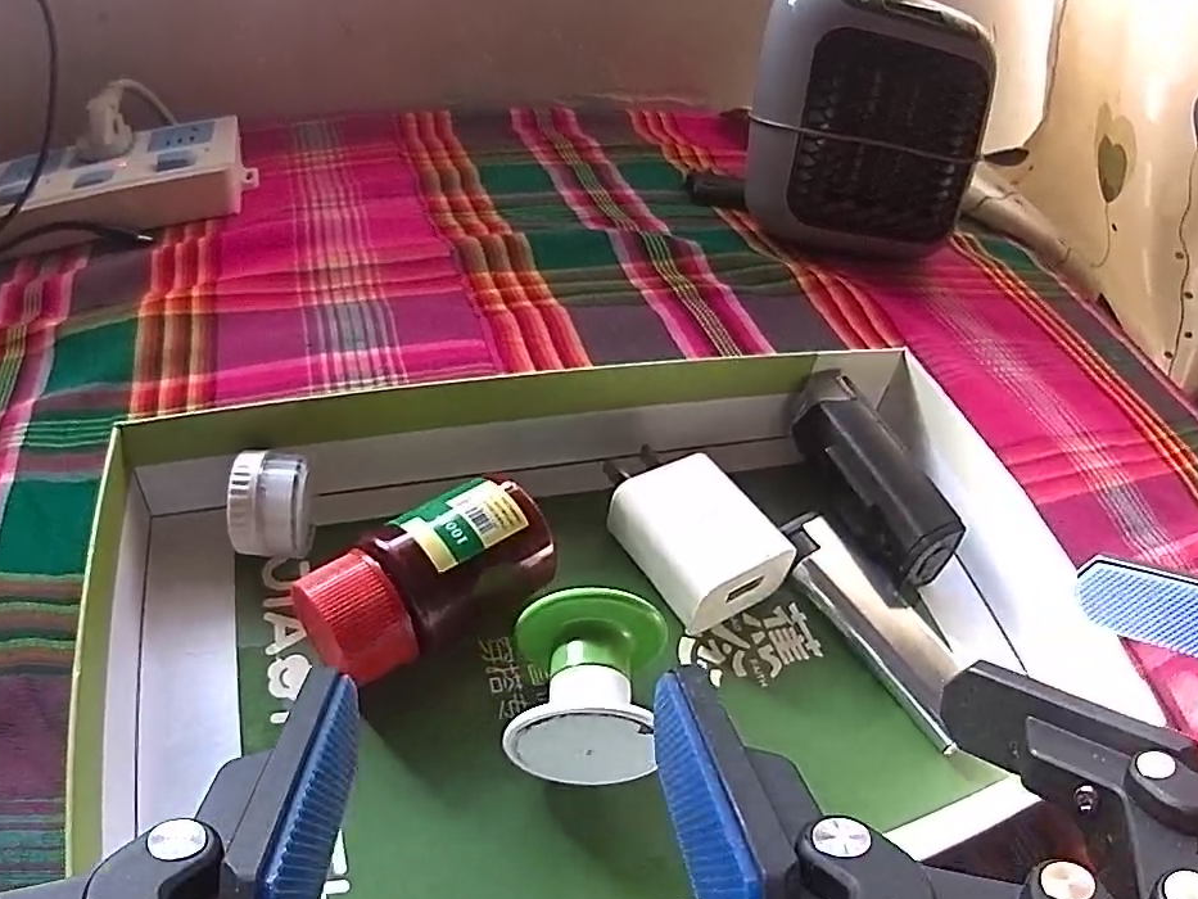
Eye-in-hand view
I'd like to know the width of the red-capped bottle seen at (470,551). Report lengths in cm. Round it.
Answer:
3 cm
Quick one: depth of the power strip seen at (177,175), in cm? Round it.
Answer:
32 cm
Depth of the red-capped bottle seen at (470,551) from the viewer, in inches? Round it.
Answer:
7 in
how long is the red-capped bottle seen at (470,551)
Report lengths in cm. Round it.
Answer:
6 cm
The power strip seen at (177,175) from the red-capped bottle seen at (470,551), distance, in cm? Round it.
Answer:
26 cm
